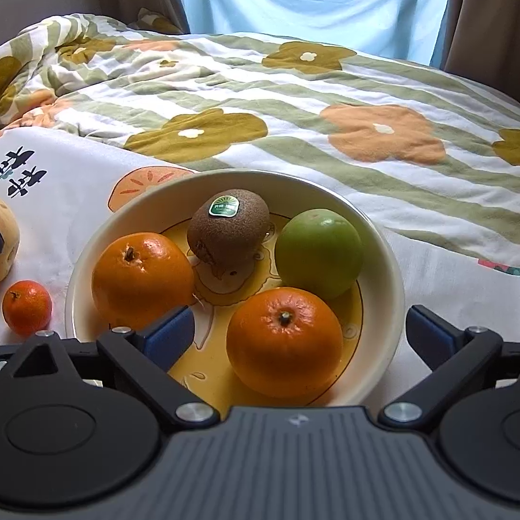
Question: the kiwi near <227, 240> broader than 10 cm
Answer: no

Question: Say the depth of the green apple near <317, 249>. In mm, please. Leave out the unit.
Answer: 202

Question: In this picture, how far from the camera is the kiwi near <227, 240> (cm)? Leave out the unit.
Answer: 21.5

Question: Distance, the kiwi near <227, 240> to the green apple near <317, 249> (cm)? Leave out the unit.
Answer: 5.6

